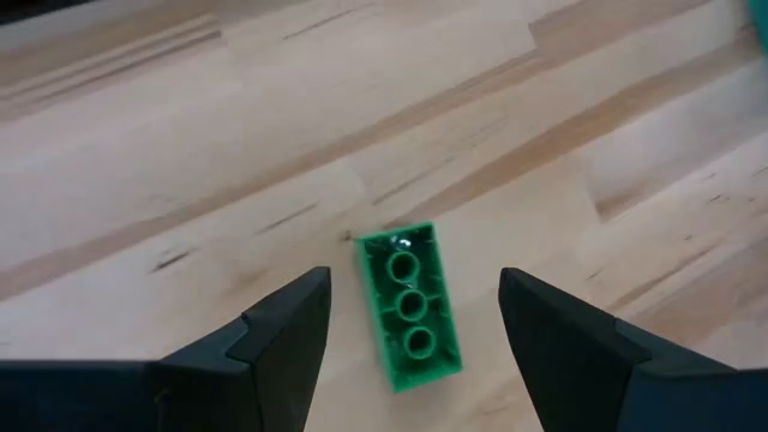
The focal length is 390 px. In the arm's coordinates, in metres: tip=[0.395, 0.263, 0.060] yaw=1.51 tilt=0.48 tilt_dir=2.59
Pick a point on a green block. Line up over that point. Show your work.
Green block: pixel (411, 306)
Where the gripper would land: (380, 275)
Gap right in the picture ≈ 0.014 m
Gap up in the picture ≈ -0.014 m
Picture right, in the arm's axes = (cos(yaw), sin(yaw)) = (cos(1.51), sin(1.51)) = (0.061, 0.998)
Picture up, in the arm's axes = (-sin(yaw), cos(yaw)) = (-0.998, 0.061)
Move = gap right × picture right + gap up × picture up = 0.014 × (0.061, 0.998) + (-0.014) × (-0.998, 0.061) = (0.015, 0.013) m
Goal = tip + move = (0.395, 0.263) + (0.015, 0.013) = (0.410, 0.276) m
Distance to move = √(0.015² + 0.013²) = 0.01985 m
Already lined up (within 0.02 m)? 0.01985 < 0.02, so yes
